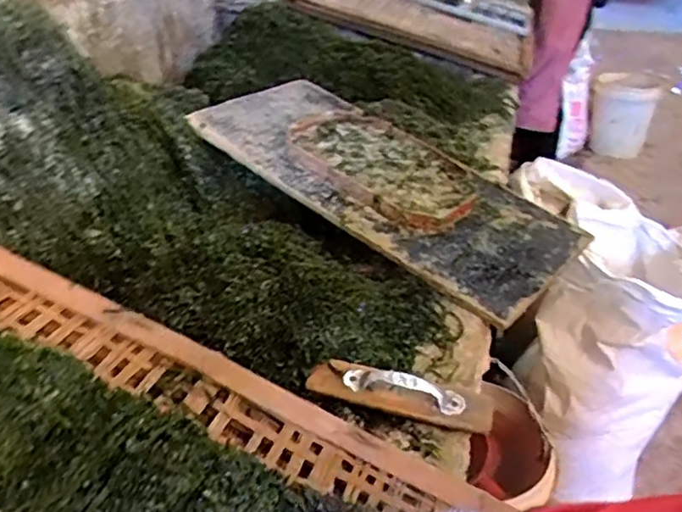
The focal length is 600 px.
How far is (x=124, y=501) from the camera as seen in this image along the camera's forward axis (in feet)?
1.496

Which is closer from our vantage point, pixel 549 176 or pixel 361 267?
pixel 361 267

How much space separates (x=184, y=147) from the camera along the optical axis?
1.134 m

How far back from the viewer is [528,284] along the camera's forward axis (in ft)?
3.143

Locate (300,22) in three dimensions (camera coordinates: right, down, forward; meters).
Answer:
(-0.113, -0.650, 1.661)

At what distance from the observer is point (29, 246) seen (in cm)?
79.8

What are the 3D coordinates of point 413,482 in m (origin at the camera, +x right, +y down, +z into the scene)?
(0.072, 0.225, 0.592)

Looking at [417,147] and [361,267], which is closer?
[361,267]

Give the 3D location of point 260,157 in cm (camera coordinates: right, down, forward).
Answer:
(-14.9, -18.3, 110.5)

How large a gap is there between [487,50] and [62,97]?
5.192ft

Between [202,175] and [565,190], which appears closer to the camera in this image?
[202,175]

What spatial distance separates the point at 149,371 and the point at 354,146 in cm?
72.1

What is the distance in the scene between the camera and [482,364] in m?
0.821

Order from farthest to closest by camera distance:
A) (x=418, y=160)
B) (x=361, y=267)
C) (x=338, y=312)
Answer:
(x=418, y=160)
(x=361, y=267)
(x=338, y=312)

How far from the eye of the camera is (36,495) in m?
0.443

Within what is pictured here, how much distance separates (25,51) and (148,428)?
67.8 centimetres

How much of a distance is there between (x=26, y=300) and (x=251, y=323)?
251 millimetres

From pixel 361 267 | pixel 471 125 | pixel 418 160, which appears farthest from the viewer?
pixel 471 125

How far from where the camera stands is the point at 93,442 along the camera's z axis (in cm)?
48.5

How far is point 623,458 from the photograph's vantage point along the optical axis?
1322 mm

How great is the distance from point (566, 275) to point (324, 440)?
0.770m

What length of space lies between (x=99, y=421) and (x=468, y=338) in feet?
1.696

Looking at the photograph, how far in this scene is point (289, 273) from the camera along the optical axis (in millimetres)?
791
